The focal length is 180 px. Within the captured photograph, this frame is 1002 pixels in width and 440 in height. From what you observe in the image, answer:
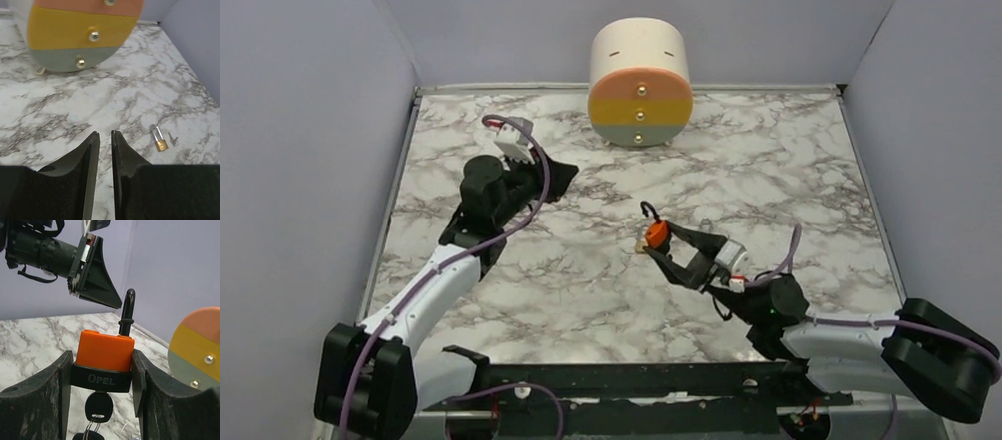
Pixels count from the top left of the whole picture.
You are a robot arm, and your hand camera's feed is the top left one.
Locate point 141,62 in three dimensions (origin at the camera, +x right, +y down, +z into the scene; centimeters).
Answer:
(10.5, -16.2, 61.0)

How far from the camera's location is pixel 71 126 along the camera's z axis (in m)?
0.383

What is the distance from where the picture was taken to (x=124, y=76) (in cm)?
53.6

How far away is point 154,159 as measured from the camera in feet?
1.434

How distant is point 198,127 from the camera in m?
0.576

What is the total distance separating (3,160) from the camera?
299 mm

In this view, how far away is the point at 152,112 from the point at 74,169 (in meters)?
0.465

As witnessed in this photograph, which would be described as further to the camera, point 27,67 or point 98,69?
point 98,69

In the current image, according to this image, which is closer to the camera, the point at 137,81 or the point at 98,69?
the point at 98,69

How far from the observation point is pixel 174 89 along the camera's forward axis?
61.9 cm

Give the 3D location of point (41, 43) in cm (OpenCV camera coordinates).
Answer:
(-11.8, -11.4, 31.0)

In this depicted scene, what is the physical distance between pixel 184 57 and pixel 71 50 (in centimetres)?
61.4

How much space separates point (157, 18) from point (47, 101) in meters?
0.690

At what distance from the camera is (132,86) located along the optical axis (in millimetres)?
529

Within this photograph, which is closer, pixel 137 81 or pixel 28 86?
pixel 28 86

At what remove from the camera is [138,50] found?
636 millimetres

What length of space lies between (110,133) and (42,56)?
0.215 m
